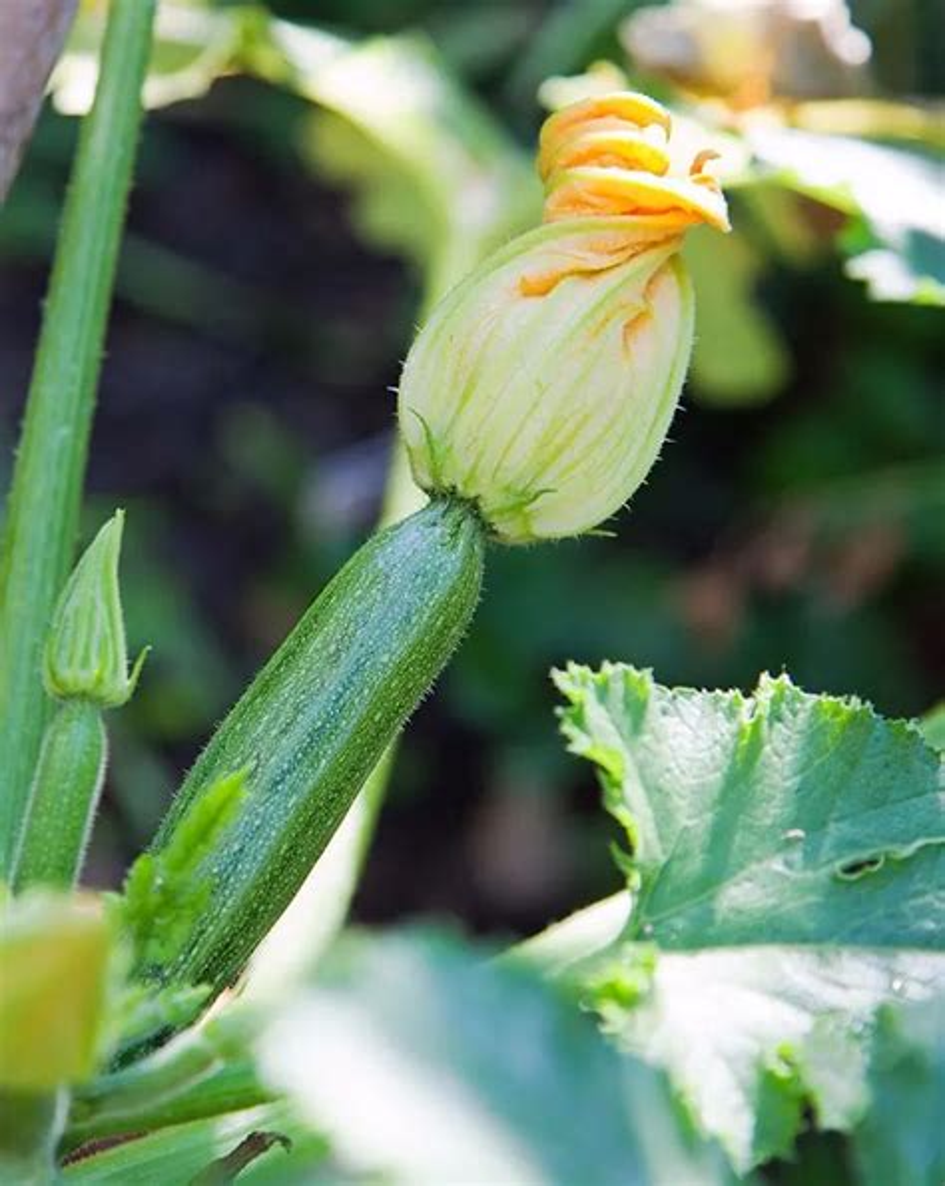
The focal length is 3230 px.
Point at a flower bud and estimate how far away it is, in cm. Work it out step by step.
Pixel: (567, 333)
Endpoints: (491, 529), (658, 106)
Size in the image = sqrt((658 - 491)**2 + (529 - 106)**2) = 455 px
Real size ~ 10.3 cm
Depth = focal length * real size / size in the image = 3230 * 10.3 / 455 = 73.1 cm
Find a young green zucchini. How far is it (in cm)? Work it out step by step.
Pixel: (323, 726)
Endpoints: (172, 981), (455, 503)
Size in the image = sqrt((455 - 172)**2 + (981 - 503)**2) = 555 px
Real size ~ 12.8 cm
Depth = focal length * real size / size in the image = 3230 * 12.8 / 555 = 74.5 cm
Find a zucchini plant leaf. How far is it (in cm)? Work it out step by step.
Pixel: (471, 1073)
Endpoints: (284, 1013), (718, 1157)
Size in the image = sqrt((718 - 284)**2 + (1157 - 1013)**2) = 457 px
Real size ~ 8.0 cm
Depth = focal length * real size / size in the image = 3230 * 8.0 / 457 = 56.5 cm
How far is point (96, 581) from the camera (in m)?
0.71
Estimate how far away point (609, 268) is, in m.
0.73
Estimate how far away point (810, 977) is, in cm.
69.5
